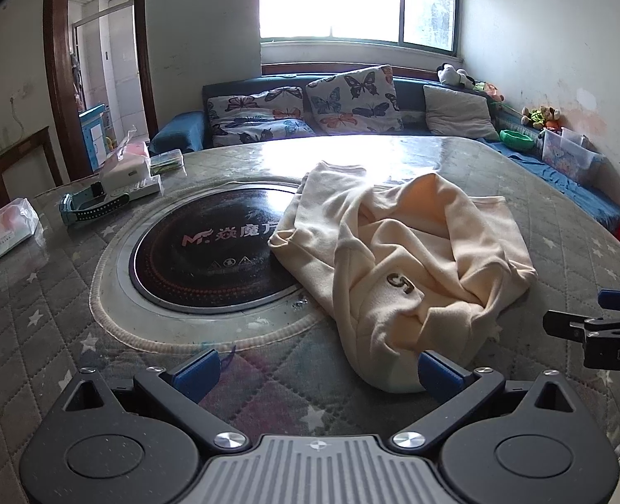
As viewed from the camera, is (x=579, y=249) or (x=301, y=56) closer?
(x=579, y=249)

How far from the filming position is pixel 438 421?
0.063 metres

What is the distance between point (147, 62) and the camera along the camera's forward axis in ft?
5.218

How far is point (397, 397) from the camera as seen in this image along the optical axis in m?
0.171

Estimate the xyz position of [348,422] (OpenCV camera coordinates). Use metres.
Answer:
(0.022, 0.100, 0.160)

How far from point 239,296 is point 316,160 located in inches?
12.78

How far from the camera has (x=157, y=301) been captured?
249 millimetres

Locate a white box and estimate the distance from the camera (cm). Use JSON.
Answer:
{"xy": [126, 168], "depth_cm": 42.2}

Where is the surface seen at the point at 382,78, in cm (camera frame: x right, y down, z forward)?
(48.0, -118.9, 181.5)

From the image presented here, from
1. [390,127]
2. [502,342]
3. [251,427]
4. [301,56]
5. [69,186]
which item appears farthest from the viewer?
[301,56]

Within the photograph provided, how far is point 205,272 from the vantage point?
0.281m

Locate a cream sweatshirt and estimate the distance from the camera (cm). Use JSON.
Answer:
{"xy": [405, 251], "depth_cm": 23.7}

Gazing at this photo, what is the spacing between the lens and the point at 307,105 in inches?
73.45

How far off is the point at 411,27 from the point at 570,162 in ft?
6.709

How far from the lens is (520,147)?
171.7cm

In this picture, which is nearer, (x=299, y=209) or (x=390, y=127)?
(x=299, y=209)

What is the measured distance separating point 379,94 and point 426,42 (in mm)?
1461

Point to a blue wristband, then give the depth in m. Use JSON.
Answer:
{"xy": [92, 203], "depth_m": 0.398}

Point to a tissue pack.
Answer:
(10, 230)

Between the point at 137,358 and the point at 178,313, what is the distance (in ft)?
0.181

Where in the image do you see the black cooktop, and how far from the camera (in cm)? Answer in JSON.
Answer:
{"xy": [202, 255], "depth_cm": 30.3}

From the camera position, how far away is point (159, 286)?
266 millimetres
